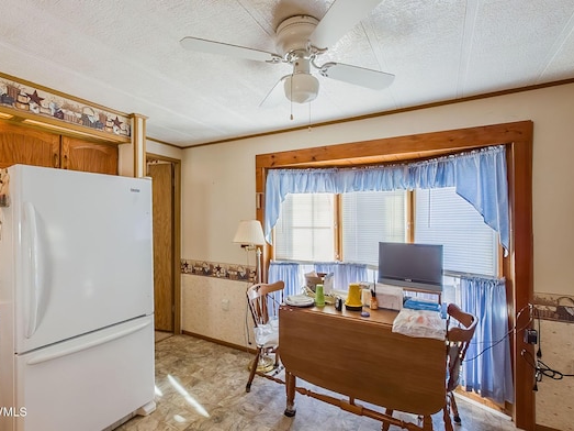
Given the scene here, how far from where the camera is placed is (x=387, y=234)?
2803 millimetres

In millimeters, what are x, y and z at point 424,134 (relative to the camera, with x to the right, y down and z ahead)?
(1065, -625, 2323)

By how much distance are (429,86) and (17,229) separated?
8.41ft

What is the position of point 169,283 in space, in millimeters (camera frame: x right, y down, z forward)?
(-1451, 837, 3765)

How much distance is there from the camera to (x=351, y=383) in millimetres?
1879

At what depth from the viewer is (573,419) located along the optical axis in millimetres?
1864

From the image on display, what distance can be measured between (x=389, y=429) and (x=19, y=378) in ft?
7.08

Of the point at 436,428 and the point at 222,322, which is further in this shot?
the point at 222,322

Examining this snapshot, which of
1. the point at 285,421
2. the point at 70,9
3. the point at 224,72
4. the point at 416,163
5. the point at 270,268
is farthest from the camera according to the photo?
the point at 270,268

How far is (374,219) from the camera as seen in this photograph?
288 centimetres

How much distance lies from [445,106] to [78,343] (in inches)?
115

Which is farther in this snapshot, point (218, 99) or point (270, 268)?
point (270, 268)

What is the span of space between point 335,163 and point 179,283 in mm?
2367

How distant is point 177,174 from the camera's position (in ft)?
12.1

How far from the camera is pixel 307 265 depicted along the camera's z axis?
3.09 metres

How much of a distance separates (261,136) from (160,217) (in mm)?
1678

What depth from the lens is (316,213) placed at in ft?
10.4

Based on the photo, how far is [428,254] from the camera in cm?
230

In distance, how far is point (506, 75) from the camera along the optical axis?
182 cm

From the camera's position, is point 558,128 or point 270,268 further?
point 270,268

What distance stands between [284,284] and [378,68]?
209 cm

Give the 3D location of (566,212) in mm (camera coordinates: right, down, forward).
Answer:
(1771, -17, 1884)

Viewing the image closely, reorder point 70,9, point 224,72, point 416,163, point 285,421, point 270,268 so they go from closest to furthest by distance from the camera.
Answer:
point 70,9
point 224,72
point 285,421
point 416,163
point 270,268
